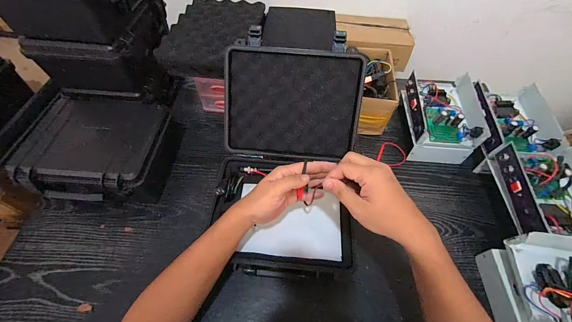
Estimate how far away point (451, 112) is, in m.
0.631
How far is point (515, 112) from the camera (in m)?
0.614
